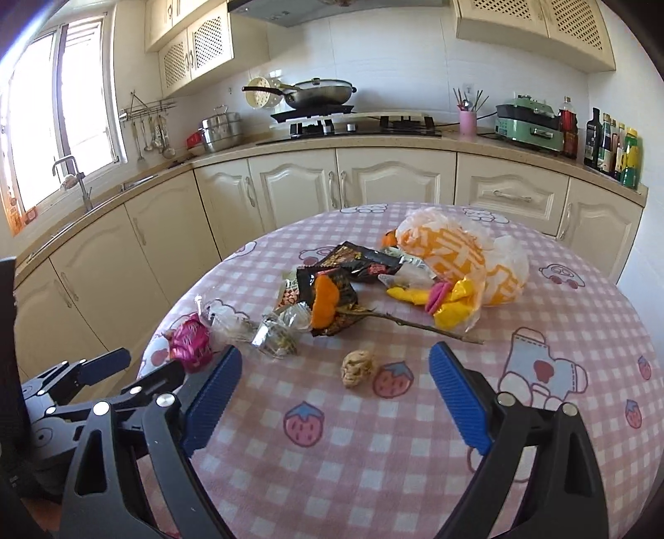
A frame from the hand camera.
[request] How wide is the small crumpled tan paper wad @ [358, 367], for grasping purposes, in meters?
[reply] Looks like 0.023 meters.
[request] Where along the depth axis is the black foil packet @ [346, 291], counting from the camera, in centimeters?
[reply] That's 21.4 centimeters.
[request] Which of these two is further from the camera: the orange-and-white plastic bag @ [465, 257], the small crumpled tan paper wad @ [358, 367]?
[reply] The orange-and-white plastic bag is further away.
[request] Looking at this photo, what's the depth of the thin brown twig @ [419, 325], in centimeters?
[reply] The camera is 19.0 centimeters from the thin brown twig @ [419, 325].
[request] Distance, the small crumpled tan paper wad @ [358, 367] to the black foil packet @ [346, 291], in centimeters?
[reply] approx 7.0 centimeters
